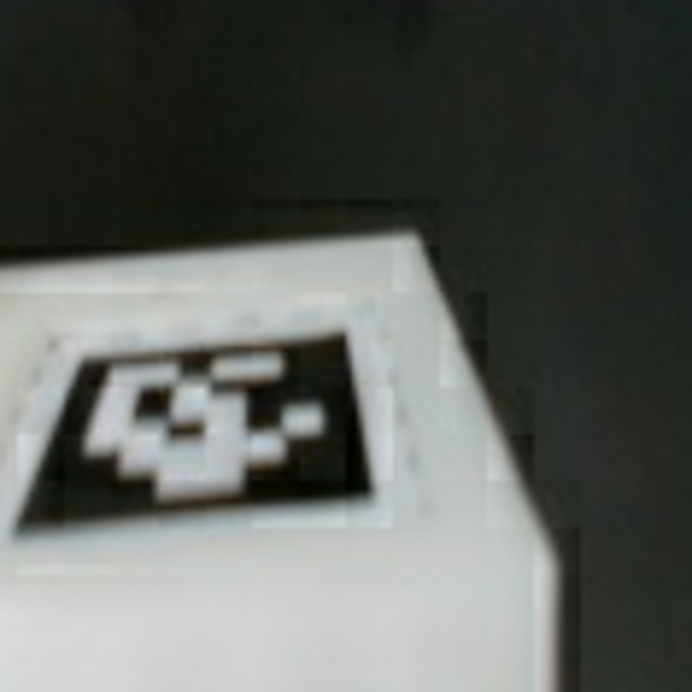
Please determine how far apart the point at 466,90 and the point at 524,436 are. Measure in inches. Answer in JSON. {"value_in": 1.2}
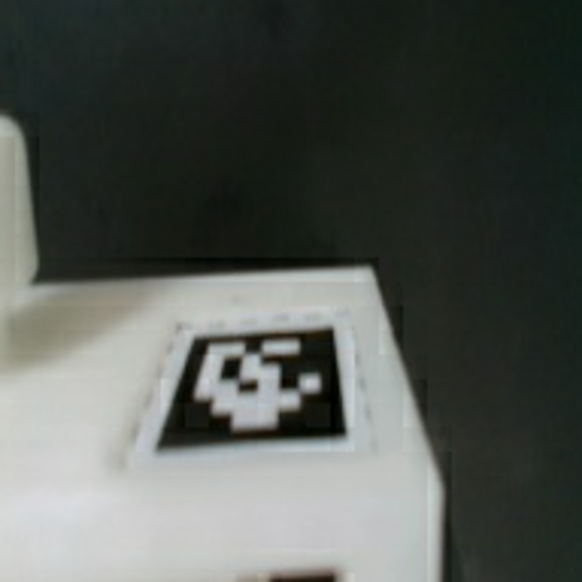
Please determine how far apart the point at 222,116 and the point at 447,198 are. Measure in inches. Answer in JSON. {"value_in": 2.5}
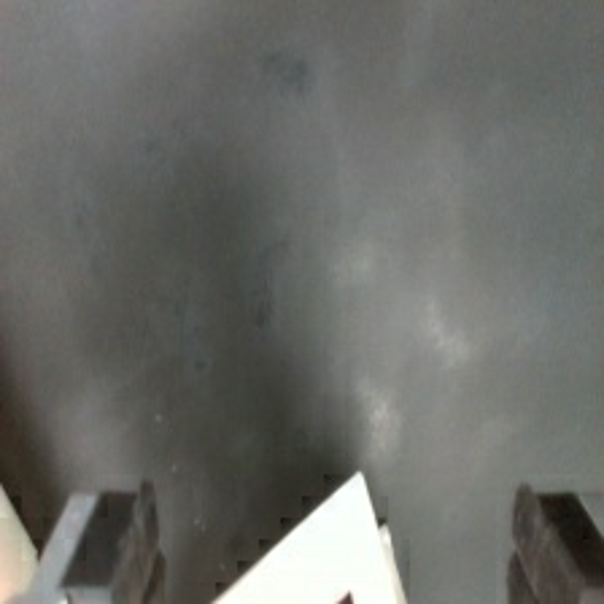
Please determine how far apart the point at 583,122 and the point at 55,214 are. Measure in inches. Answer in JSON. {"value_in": 6.6}
